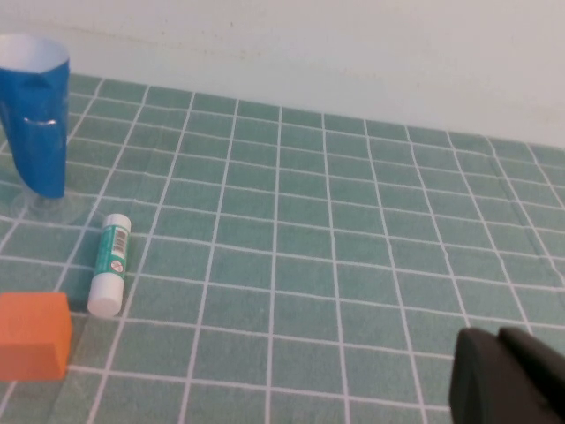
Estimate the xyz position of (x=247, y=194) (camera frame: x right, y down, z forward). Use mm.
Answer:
(-24, -21, 449)

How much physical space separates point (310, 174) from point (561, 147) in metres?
0.320

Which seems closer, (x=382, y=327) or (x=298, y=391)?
(x=298, y=391)

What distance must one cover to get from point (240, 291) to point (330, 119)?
268mm

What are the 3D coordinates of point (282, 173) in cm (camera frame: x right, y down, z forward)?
(0.6, -4.2, 48.1)

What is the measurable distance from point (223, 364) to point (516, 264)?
0.860 feet

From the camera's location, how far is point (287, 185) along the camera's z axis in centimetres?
46.9

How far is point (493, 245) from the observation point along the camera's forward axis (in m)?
0.455

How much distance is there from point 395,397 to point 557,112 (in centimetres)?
41.5

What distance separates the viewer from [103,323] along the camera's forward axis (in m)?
0.328

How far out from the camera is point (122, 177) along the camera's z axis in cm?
43.8

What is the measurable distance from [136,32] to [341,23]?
0.198 m

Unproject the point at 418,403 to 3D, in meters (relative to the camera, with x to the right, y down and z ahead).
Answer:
(0.087, 0.111, 0.325)

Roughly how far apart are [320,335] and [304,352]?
1.9 cm

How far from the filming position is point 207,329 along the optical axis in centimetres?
33.8

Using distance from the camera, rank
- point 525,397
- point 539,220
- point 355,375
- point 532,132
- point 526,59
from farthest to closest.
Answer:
point 532,132 > point 526,59 > point 539,220 > point 355,375 > point 525,397

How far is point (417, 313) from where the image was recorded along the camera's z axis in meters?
0.380

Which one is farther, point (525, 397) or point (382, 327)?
point (382, 327)

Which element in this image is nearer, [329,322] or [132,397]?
[132,397]

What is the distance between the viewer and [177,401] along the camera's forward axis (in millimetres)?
299

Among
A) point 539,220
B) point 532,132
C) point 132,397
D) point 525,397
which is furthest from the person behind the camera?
point 532,132

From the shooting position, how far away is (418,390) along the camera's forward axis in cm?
33.2

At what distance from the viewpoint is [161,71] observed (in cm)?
54.8
